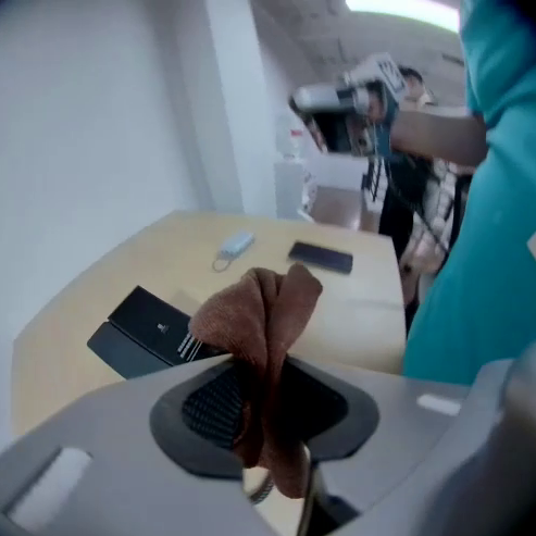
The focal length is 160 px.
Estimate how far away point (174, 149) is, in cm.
69.6
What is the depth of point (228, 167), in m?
0.848
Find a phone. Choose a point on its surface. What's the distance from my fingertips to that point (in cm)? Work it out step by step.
Where the fingertips would meet: at (264, 353), depth ~ 11.0 cm
Phone: at (339, 261), depth ~ 33.2 cm
Ahead = object depth - fingertip depth = 33.2 - 11.0 = 22.2 cm
Right of the fingertips ~ 18.0 cm
Down from the fingertips ~ -8.8 cm
Straight-line distance = sqrt(ahead**2 + right**2 + down**2) = sqrt(22.2**2 + 18.0**2 + (-8.8)**2) = 29.9 cm
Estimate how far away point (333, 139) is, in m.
0.210
